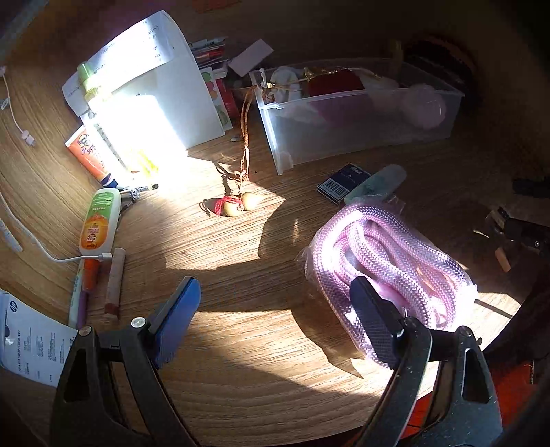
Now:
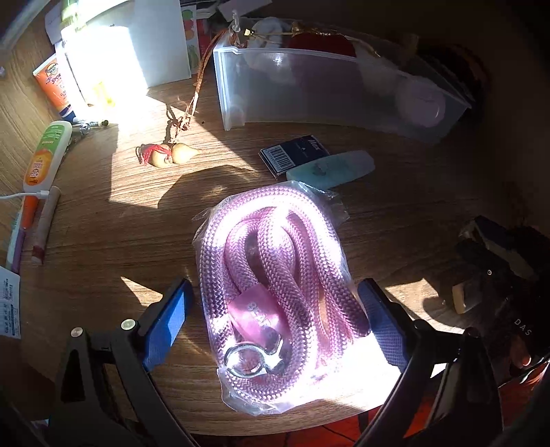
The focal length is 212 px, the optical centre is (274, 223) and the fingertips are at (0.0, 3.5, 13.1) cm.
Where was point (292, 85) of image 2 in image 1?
[324, 125]
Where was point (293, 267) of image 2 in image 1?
[389, 260]
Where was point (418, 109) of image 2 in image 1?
[423, 113]
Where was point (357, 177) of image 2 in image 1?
[396, 188]
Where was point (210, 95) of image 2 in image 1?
[253, 147]
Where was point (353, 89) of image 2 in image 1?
[371, 115]
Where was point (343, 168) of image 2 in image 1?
[384, 183]
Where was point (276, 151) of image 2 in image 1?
[330, 183]
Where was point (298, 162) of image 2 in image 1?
[350, 188]
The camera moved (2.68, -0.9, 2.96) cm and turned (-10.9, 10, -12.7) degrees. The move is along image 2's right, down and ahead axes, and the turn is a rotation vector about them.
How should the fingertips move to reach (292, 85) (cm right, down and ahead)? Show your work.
Same point in image 1: (324, 125)
Lens distortion: too large to triangulate
Depth by eye ≈ 13.6 cm
Right of the camera ≈ 1.3 cm
Down from the camera ≈ -10.5 cm
Offset = (right, down, depth) - fingertips = (1.3, -10.5, 13.6) - (0.0, 3.5, 13.1) = (1.3, -14.0, 0.5) cm
Between the fingers? no
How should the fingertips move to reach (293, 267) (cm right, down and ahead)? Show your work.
Same point in image 1: (389, 260)
Lens distortion: too large to triangulate
Depth by eye ≈ 10.4 cm
Right of the camera = (x - centre x) * depth / focal length = (293 - 274) * 10.4 / 212 = 0.9 cm
Down from the camera = (y - centre y) * depth / focal length = (267 - 223) * 10.4 / 212 = 2.2 cm
Offset = (right, down, depth) - fingertips = (0.9, 2.2, 10.4) - (0.0, 3.5, 13.1) = (0.9, -1.3, -2.7) cm
Between the fingers? no
